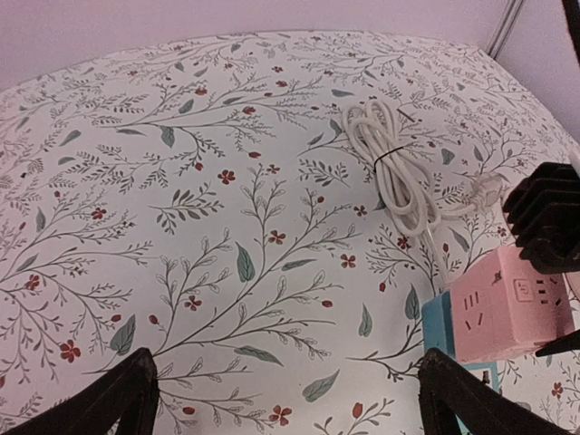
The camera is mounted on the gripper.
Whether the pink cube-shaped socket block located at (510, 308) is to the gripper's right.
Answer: Yep.
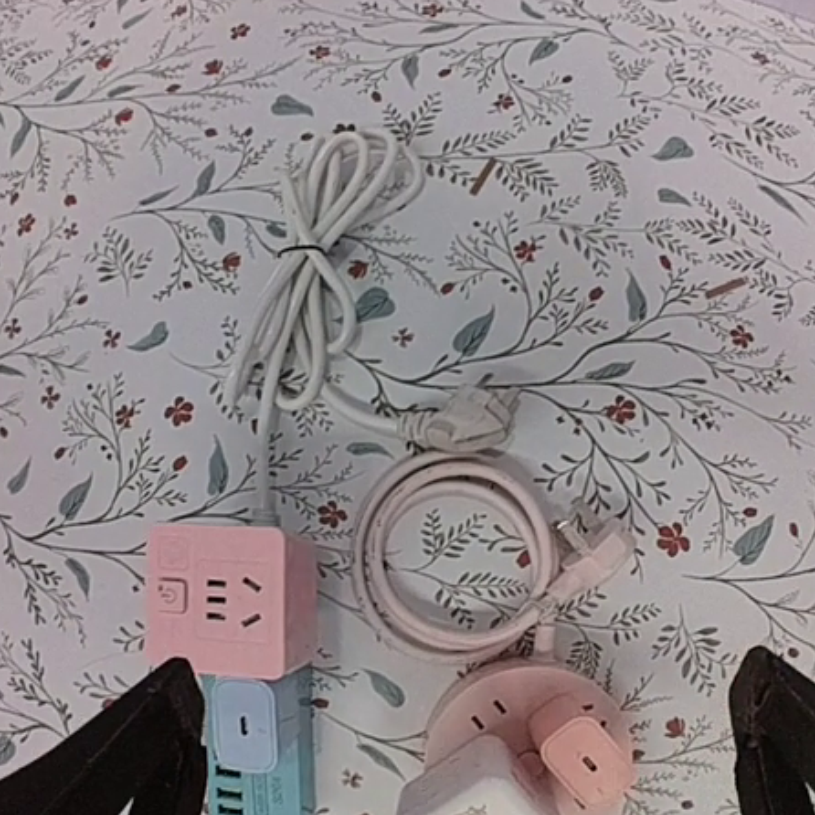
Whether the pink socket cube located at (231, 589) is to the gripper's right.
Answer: Nope.
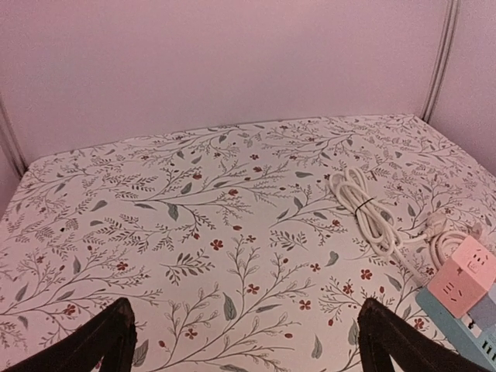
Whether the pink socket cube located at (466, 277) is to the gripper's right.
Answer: Yep.
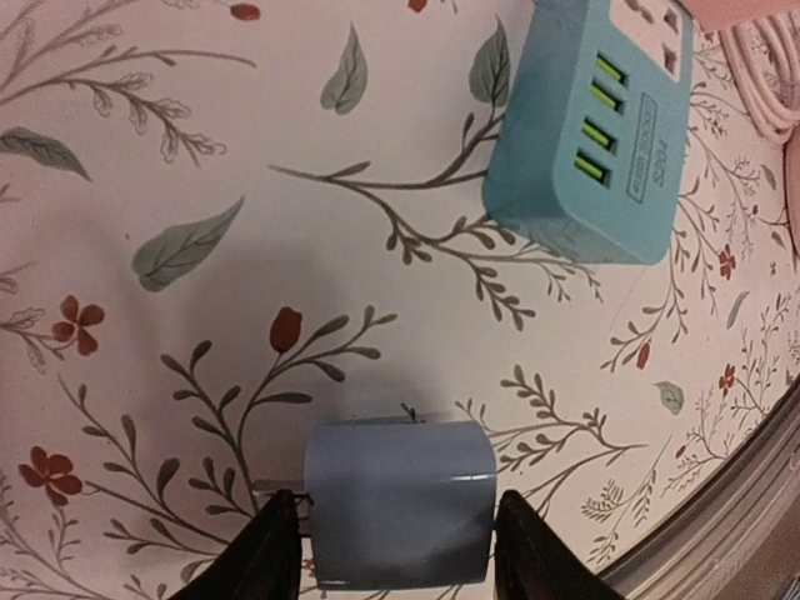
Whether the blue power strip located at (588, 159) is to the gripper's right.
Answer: Yep.
